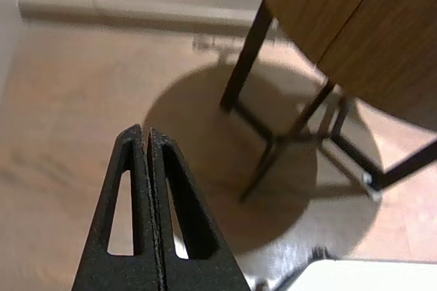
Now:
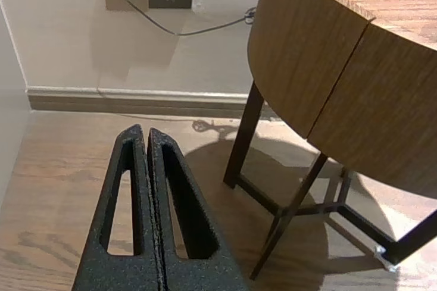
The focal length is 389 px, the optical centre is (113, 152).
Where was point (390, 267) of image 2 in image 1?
[374, 196]
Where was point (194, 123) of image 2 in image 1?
[194, 40]
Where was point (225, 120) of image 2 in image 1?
[227, 38]
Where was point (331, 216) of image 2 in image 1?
[324, 144]
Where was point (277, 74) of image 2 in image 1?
out of view
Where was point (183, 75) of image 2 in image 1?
out of view
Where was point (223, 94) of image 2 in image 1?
[228, 10]
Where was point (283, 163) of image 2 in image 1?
[281, 90]
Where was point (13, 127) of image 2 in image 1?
[3, 40]
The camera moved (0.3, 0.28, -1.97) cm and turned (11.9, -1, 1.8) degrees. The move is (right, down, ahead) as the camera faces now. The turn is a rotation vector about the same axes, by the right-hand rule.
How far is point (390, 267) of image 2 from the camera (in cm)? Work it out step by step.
In image 1: (374, 196)
Lens distortion: small
Corrected for the turn = (374, 196) rotated by (-11.9, 1, -1.8) degrees = (399, 273)
Shift in x = 399 - 390 = 9 px, too small to triangulate
Depth ≈ 84.4 cm
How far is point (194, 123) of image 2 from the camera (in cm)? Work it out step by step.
In image 1: (194, 40)
Lens distortion: small
Corrected for the turn = (194, 40) rotated by (-11.9, 1, -1.8) degrees = (196, 121)
Shift in x = 196 - 194 = 2 px, too small to triangulate
Depth ≈ 117.8 cm
